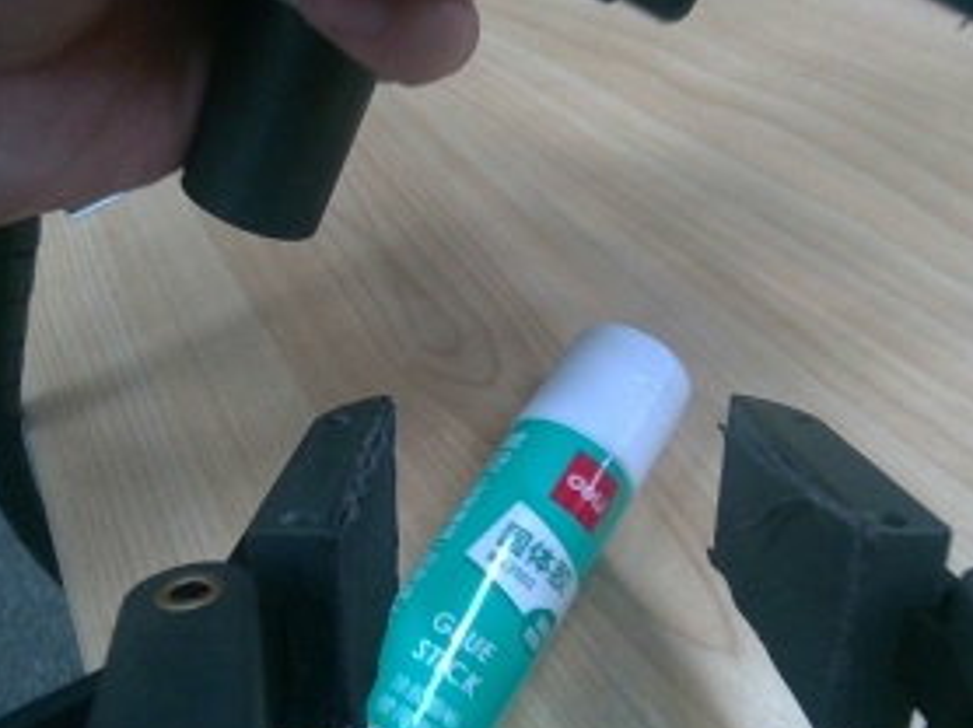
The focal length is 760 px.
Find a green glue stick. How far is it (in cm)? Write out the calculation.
Location: (495, 586)
Edge pixels: (431, 549), (552, 632)
Span in the image = sqrt((552 - 431)^2 + (632 - 549)^2) = 147 px
Real span ≈ 2.3 cm
Depth = focal length * real span / span in the image = 760 * 2.3 / 147 = 11.9 cm
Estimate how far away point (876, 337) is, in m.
0.163
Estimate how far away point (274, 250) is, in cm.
21.4
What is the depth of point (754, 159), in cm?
20.8
